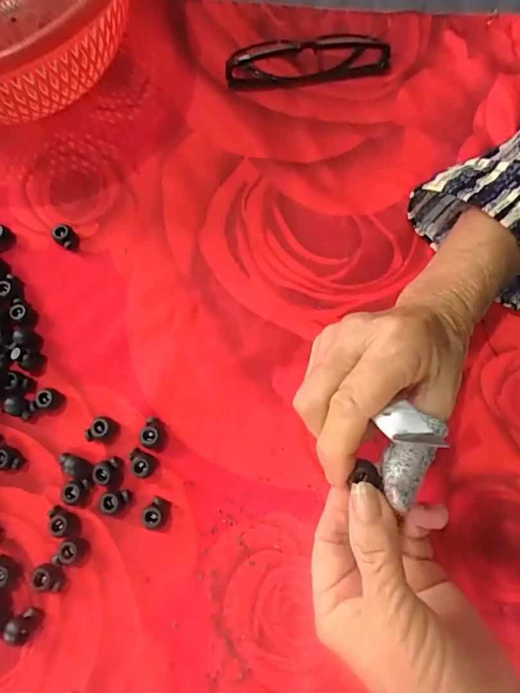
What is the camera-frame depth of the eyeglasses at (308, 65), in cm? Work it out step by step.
Edges: (225, 70), (390, 53)
Real size across the view ~ 13.9 cm
Size in pixels = sqrt((390 - 225)**2 + (70 - 53)**2) = 166 px
Focal length ~ 430 px
Depth = focal length * real size / size in pixels = 430 * 13.9 / 166 = 36.0 cm
